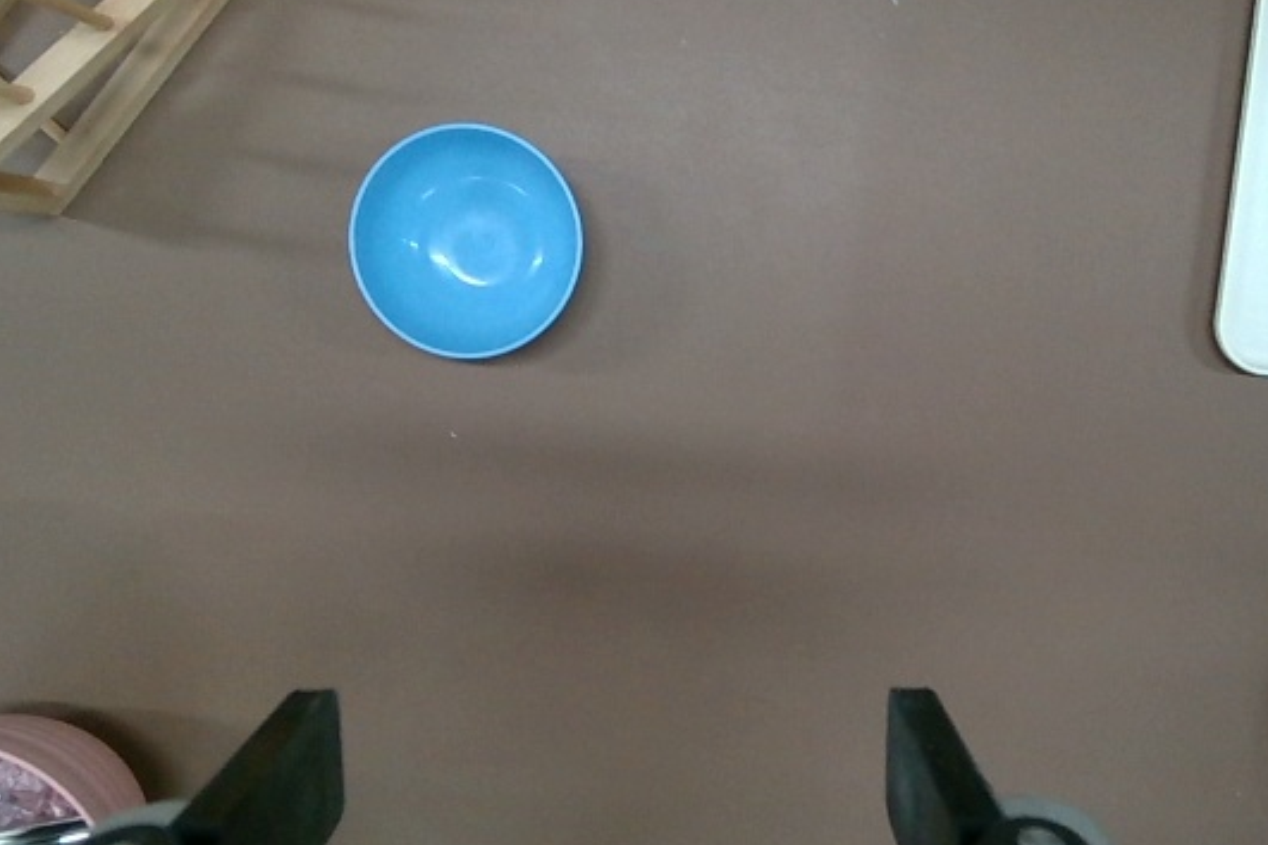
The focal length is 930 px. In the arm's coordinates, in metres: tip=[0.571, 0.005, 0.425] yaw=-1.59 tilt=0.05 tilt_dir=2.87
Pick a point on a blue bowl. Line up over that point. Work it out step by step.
Blue bowl: pixel (464, 216)
Going straight down, the gripper lands at: (669, 365)
Offset right in the picture ≈ -0.123 m
Offset up in the picture ≈ 0.097 m
Picture right, in the arm's axes = (cos(yaw), sin(yaw)) = (cos(-1.59), sin(-1.59)) = (-0.019, -1.000)
Picture up, in the arm's axes = (-sin(yaw), cos(yaw)) = (1.000, -0.019)
Move = offset right * picture right + offset up * picture up = -0.123 * (-0.019, -1.000) + 0.097 * (1.000, -0.019) = (0.099, 0.121) m
New position = tip + move = (0.571, 0.005) + (0.099, 0.121) = (0.670, 0.126) m
Length of the move = sqrt(0.099^2 + 0.121^2) = 0.156 m
Lined up before moving (within 0.02 m)? 0.156 >= 0.02, so no
